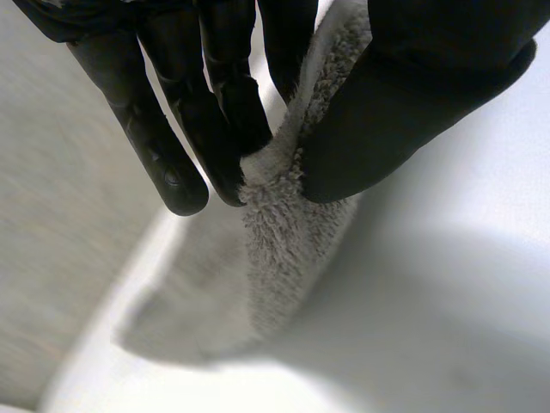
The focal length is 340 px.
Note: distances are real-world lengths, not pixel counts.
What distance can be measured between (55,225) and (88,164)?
0.382 ft

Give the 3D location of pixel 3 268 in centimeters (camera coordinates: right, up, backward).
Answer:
(-43.0, -9.4, -52.8)

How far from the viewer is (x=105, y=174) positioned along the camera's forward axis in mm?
603

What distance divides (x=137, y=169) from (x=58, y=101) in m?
0.164

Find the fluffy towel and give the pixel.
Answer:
[288,224]

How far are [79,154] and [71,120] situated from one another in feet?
0.187

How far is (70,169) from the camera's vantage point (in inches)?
22.52

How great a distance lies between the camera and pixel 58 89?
55.7 cm

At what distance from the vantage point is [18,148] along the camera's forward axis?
1.744ft

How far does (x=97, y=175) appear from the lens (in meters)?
0.596

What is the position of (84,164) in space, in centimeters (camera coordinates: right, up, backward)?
(-33.3, 7.8, -58.4)

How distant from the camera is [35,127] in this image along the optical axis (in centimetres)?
54.2

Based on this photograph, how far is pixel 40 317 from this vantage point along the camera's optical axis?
55.8 centimetres

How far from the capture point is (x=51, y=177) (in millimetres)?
558

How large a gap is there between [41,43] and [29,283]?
0.391 metres
